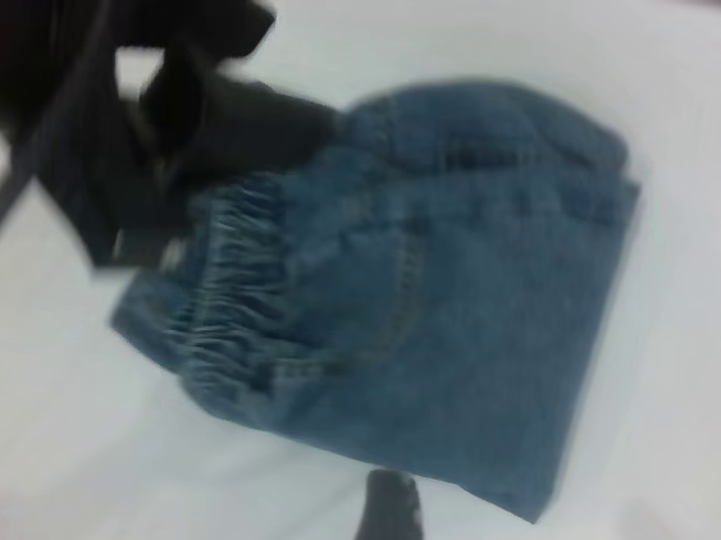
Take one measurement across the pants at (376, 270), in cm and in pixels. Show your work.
True size ≈ 21.8 cm
Opposite edges: (318, 446), (440, 82)
Size in the image = √((440 − 318)² + (446 − 82)²) = 384 px
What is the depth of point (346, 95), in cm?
50.7
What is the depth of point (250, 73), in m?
0.543
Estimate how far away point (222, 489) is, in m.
0.475
